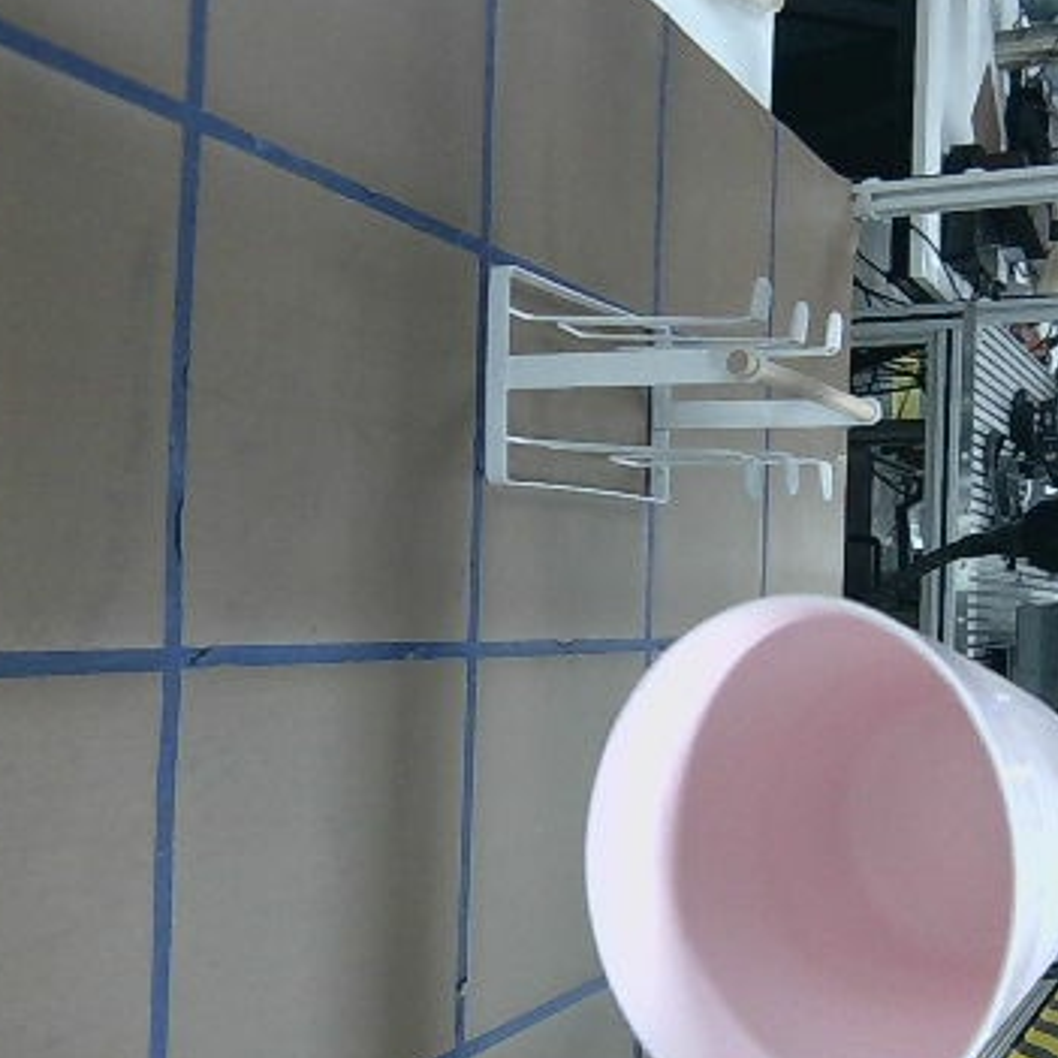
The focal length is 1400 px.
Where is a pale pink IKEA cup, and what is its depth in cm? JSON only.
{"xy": [836, 830], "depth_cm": 35.5}
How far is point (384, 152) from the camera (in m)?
0.78
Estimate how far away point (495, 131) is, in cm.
88.4
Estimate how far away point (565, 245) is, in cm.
96.0
